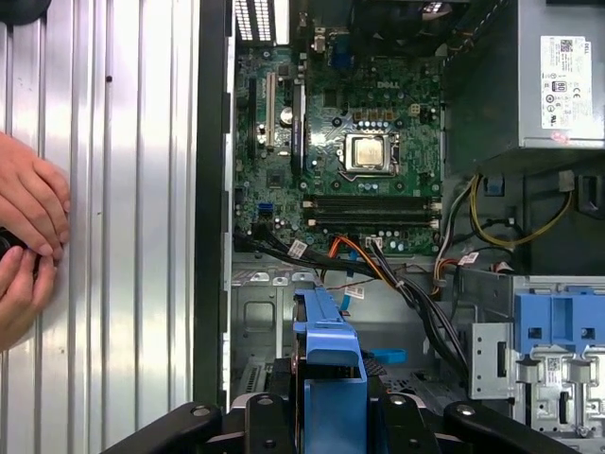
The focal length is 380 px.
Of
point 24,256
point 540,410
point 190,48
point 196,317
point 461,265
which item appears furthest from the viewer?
point 190,48

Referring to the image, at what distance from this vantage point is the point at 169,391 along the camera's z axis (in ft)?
1.479

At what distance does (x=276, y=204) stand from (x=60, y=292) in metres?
0.283

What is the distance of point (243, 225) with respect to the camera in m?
0.436

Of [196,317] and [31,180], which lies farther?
[31,180]

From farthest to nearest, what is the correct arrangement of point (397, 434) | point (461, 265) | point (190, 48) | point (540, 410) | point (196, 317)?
point (190, 48), point (461, 265), point (540, 410), point (196, 317), point (397, 434)

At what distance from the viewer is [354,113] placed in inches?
17.52

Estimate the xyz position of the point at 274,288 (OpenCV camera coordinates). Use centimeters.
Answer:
(-3.2, 6.8, 45.5)

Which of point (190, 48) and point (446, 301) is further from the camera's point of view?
point (190, 48)

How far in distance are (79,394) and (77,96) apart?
14.37 inches

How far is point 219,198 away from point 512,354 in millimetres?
263

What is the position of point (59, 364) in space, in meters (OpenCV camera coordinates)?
(-0.293, 0.160, 0.448)

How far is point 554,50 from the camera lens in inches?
12.10

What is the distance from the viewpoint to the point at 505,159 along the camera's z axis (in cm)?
35.1

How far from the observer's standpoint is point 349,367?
126mm

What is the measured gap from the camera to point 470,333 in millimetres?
300

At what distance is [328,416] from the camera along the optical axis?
0.118 meters

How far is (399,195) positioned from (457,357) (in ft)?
0.625

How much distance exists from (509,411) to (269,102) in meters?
0.386

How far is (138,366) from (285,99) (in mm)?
365

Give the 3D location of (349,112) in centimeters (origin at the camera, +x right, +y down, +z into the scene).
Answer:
(5.8, -14.3, 44.5)

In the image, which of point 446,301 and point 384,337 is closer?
point 446,301

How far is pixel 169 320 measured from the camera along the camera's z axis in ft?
1.485
